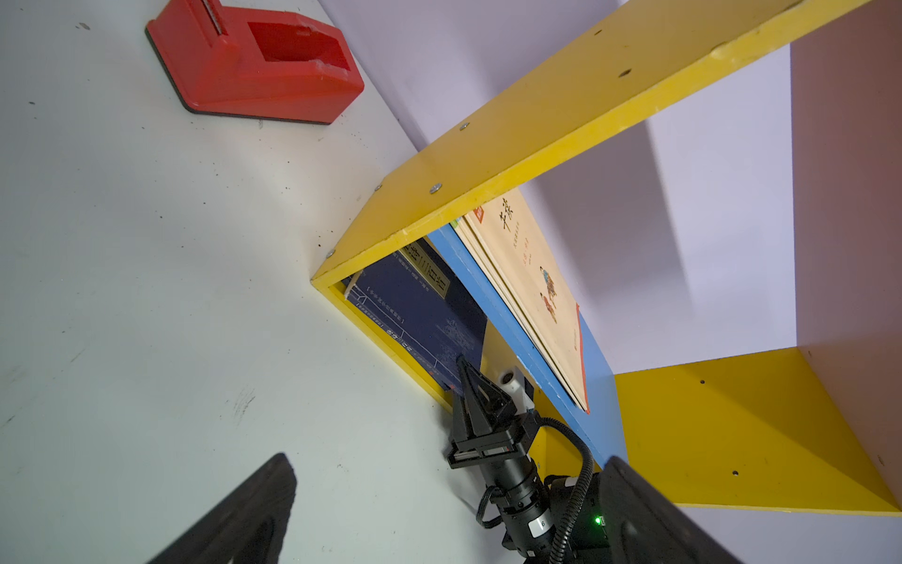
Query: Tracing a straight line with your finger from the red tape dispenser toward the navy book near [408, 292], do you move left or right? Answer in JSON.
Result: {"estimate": "right"}
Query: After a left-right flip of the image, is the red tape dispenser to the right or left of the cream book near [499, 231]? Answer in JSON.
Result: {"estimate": "right"}
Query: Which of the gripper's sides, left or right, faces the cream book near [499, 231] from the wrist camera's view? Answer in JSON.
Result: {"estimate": "right"}
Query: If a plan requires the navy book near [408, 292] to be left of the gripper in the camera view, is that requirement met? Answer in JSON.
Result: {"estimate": "yes"}
